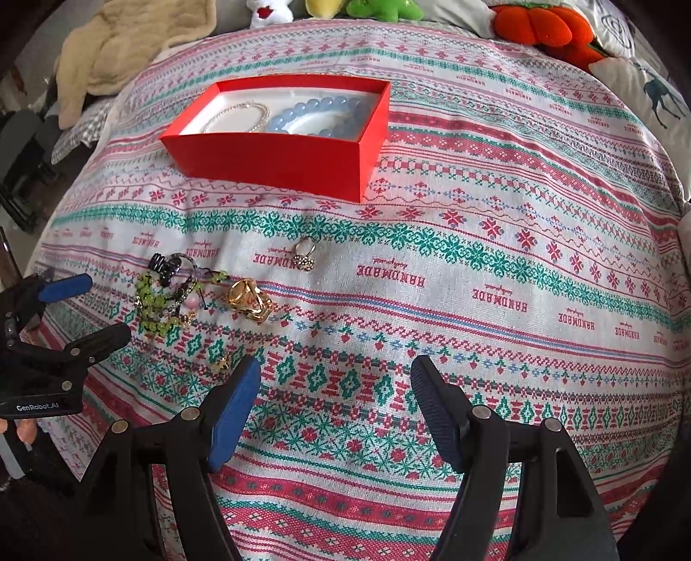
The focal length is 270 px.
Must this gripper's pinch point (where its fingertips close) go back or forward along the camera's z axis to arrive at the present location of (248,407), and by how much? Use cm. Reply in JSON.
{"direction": "back", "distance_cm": 3.6}

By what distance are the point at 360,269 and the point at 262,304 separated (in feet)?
0.207

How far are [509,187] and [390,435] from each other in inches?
7.87

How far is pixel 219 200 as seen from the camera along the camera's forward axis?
7.64 inches

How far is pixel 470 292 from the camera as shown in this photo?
14.6 cm

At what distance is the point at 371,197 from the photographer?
18.6cm

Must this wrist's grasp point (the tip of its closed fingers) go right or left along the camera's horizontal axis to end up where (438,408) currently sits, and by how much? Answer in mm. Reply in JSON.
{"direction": "right", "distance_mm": 32}

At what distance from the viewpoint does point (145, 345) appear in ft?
0.500

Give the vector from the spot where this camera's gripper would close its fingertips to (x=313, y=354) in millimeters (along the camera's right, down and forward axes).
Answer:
(-15, -1, 15)

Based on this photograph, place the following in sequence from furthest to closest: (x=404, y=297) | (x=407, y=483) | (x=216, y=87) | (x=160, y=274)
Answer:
1. (x=216, y=87)
2. (x=160, y=274)
3. (x=404, y=297)
4. (x=407, y=483)

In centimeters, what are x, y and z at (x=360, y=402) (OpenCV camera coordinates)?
(1.1, 5.4, 12.3)

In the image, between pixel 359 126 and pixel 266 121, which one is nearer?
pixel 359 126

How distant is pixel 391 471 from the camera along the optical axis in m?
0.106

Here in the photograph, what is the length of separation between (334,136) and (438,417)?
17.5 cm

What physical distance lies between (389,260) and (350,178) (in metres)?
0.060

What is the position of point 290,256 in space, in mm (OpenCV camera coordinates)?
(-32, -23, 171)

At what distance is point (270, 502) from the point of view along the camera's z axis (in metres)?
0.105

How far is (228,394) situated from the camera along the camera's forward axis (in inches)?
3.23

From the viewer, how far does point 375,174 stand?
19.5 cm

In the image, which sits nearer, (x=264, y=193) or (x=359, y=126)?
(x=359, y=126)

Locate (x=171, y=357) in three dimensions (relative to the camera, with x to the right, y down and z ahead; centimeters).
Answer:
(-11.0, 4.4, 14.7)

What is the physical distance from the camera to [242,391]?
3.52 inches

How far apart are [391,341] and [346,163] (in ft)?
0.362

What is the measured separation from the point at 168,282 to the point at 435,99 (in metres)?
0.305

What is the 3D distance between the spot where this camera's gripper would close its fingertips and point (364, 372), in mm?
15

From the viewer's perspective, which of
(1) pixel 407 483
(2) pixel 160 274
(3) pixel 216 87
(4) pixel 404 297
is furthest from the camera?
(3) pixel 216 87
